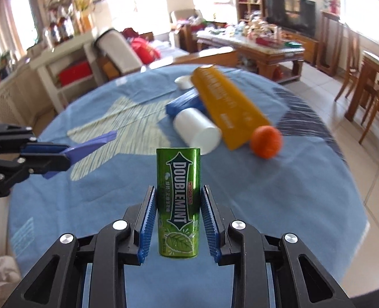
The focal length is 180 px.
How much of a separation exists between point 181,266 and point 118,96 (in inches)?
14.48

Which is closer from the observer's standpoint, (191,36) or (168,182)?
(168,182)

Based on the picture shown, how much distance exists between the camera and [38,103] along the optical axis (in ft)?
6.449

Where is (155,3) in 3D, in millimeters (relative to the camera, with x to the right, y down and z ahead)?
(-581, -2861, 2430)

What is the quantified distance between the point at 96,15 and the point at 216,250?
11.801 ft

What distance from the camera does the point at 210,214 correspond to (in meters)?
0.088

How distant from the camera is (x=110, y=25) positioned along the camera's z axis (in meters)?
2.362

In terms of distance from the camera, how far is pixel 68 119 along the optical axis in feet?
1.042

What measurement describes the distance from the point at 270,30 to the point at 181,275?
2503 mm

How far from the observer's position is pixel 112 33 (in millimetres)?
751

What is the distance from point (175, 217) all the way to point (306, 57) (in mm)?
3487

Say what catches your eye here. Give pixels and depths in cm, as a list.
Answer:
- wrapper [92, 142]: 15.2 cm
- blue tablecloth [275, 202]: 17.3 cm
- green Doublemint gum pack [178, 187]: 11.0 cm

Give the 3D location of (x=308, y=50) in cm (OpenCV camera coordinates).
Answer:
(211.1, -176.7, 217.4)

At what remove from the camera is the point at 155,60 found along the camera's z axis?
44.32 inches

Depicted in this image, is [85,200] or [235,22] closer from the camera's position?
[85,200]

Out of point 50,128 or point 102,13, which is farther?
point 102,13

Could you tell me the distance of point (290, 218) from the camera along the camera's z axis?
6.13 inches

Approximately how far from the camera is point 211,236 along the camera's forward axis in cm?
8.1
